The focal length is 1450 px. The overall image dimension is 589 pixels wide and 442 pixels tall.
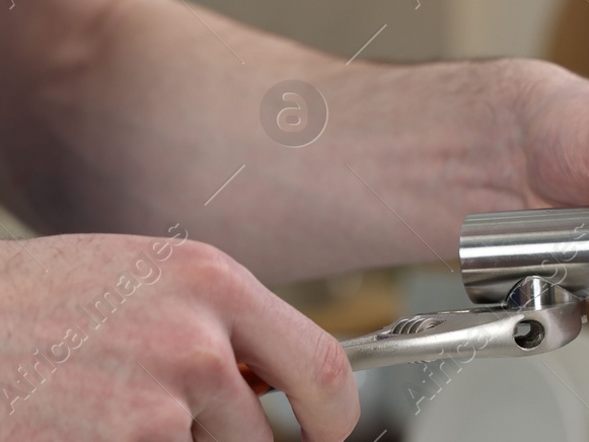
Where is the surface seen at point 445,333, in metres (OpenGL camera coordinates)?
(0.05, -0.03, -0.44)

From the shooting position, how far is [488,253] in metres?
0.47

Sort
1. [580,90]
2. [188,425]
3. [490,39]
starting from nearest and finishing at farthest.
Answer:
1. [188,425]
2. [580,90]
3. [490,39]

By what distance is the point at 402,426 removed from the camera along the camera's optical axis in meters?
1.66

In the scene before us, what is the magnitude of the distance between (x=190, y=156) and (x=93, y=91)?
2.2 inches

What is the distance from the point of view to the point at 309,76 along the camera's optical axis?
0.61 m

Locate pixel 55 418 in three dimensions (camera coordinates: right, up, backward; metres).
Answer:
(-0.06, -0.05, -0.39)

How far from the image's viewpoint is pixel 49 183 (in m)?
0.68

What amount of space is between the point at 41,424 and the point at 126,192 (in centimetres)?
27

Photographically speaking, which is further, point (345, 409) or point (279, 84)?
point (279, 84)

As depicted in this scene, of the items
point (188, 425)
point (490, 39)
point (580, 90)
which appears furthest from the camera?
point (490, 39)

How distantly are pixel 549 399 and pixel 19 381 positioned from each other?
2.70 ft

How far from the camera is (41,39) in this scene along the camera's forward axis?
66 centimetres

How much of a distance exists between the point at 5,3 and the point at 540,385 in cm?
64

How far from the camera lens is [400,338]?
17.3 inches

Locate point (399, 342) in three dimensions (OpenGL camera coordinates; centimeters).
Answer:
(3, -4, -44)

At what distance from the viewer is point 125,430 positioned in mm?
390

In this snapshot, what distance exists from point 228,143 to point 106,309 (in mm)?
235

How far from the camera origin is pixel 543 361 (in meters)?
1.18

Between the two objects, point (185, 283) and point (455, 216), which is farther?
point (455, 216)

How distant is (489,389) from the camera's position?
1.21 meters

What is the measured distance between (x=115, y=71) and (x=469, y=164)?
168 mm
